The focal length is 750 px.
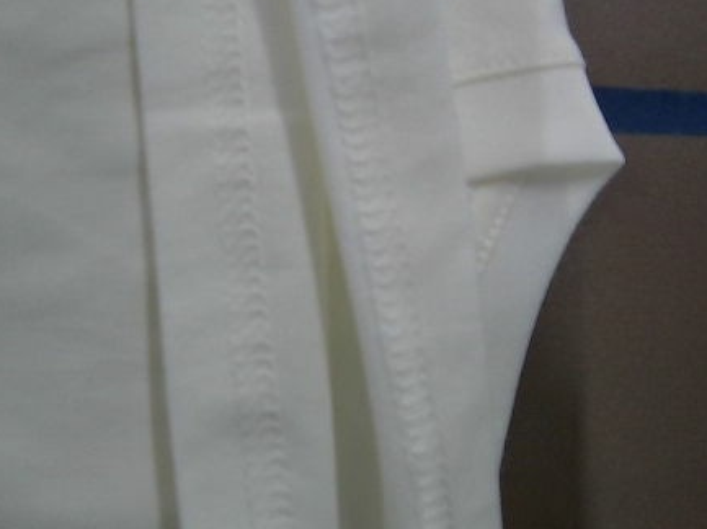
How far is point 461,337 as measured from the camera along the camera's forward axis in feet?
0.513

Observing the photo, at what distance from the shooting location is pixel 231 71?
14.8 centimetres

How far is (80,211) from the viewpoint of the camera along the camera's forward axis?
0.479 ft

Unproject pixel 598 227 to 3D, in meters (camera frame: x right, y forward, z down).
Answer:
(0.055, 0.166, -0.008)

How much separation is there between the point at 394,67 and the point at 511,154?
31 millimetres

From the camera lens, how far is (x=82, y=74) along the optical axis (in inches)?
5.74

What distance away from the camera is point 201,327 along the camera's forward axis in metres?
0.148

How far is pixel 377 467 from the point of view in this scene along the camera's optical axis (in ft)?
0.503

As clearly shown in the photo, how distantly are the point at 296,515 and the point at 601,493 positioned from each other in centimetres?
7.0

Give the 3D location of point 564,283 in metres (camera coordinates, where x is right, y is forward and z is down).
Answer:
(0.047, 0.165, 0.004)

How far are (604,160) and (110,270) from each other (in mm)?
105

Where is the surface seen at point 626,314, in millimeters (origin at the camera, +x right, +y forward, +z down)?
(62, 168, 11)

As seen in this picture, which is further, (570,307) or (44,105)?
(570,307)

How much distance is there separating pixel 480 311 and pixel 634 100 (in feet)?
0.195

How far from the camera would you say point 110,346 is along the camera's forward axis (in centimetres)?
14.7

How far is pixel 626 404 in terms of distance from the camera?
16.8cm

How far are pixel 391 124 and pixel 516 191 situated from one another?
0.031 meters

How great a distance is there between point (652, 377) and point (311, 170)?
0.091 metres

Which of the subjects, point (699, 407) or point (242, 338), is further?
point (699, 407)

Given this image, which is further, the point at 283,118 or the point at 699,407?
the point at 699,407

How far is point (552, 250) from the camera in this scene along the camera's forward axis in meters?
0.162
